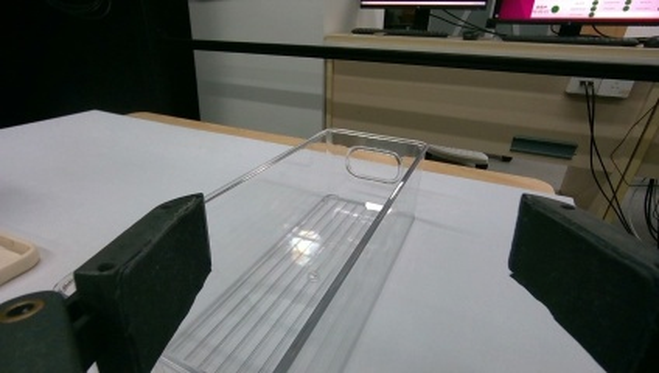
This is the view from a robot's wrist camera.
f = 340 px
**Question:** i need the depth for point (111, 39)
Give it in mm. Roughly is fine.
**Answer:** 1354

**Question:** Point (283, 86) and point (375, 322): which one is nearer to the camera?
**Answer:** point (375, 322)

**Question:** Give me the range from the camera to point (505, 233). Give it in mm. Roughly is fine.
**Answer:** 300

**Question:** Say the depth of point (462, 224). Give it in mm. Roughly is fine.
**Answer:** 313

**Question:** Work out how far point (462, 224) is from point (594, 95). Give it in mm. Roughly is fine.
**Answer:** 1175

